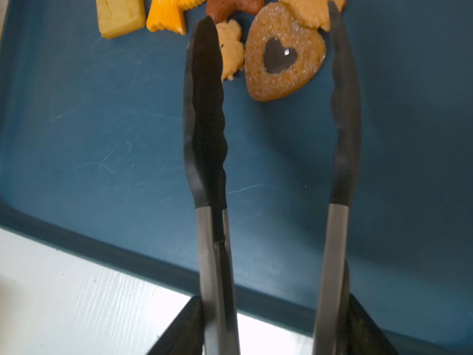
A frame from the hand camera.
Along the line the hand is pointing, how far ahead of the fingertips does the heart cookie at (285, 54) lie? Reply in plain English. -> Something like 3.8 inches.
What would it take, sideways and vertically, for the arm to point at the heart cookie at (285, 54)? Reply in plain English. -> Approximately 0.3 inches to the right and 3.3 inches up.
